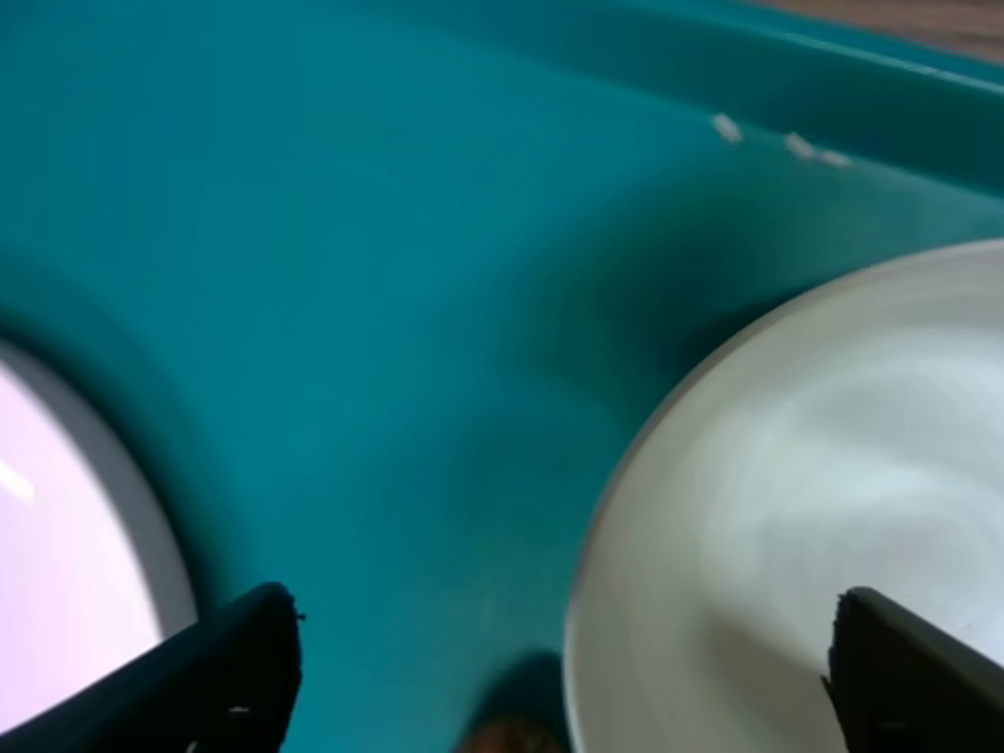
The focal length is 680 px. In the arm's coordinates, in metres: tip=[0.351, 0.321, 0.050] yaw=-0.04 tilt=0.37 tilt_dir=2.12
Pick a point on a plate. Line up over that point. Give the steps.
Plate: pixel (948, 442)
Spot straight below the gripper: (568, 607)
Offset right in the picture ≈ 0.064 m
Offset up in the picture ≈ 0.018 m
Picture right, in the arm's axes = (cos(yaw), sin(yaw)) = (cos(-0.04), sin(-0.04)) = (0.999, -0.040)
Picture up, in the arm's axes = (-sin(yaw), cos(yaw)) = (0.040, 0.999)
Move = offset right × picture right + offset up × picture up = 0.064 × (0.999, -0.040) + 0.018 × (0.040, 0.999) = (0.065, 0.015) m
Target = tip + move = (0.351, 0.321) + (0.065, 0.015) = (0.416, 0.336) m
Distance to move = √(0.065² + 0.015²) = 0.067 m
Lined up to begin with (within 0.02 m)? 0.067 ≥ 0.02, so no
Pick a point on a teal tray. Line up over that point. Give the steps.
Teal tray: pixel (375, 231)
Spot straight below the gripper: (568, 607)
Offset right in the picture ≈ -0.054 m
Offset up in the picture ≈ 0.059 m
Picture right, in the arm's axes = (cos(yaw), sin(yaw)) = (cos(-0.04), sin(-0.04)) = (0.999, -0.040)
Picture up, in the arm's axes = (-sin(yaw), cos(yaw)) = (0.040, 0.999)
Move = offset right × picture right + offset up × picture up = -0.054 × (0.999, -0.040) + 0.059 × (0.040, 0.999) = (-0.052, 0.061) m
Target = tip + move = (0.351, 0.321) + (-0.052, 0.061) = (0.299, 0.382) m
Distance to move = √((-0.052)² + 0.061²) = 0.080 m
Lined up to begin with (within 0.02 m)? 0.080 ≥ 0.02, so no
